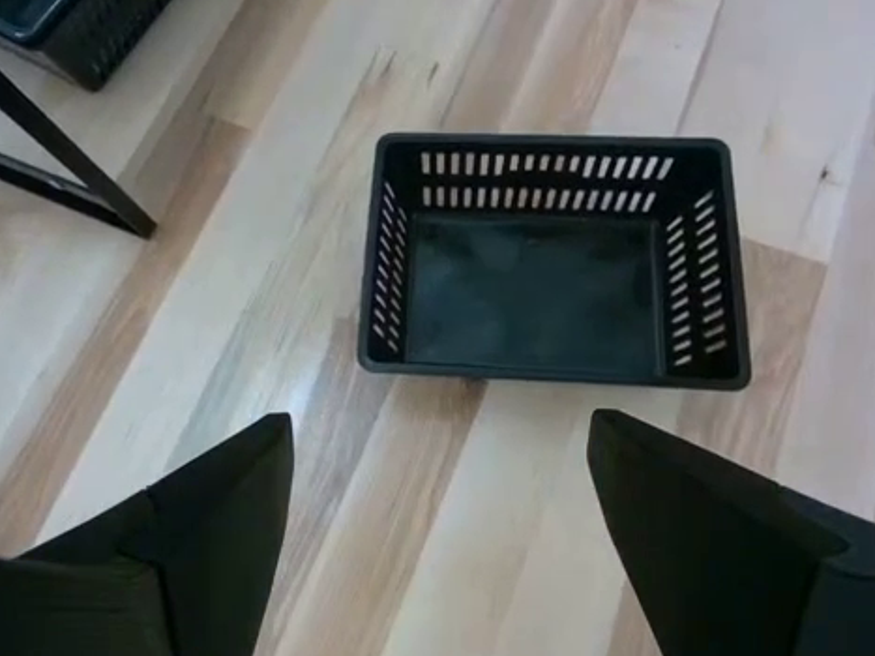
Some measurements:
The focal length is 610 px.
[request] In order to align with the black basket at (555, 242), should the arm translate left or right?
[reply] Right
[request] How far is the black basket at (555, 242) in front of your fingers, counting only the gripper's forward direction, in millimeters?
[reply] 219 mm
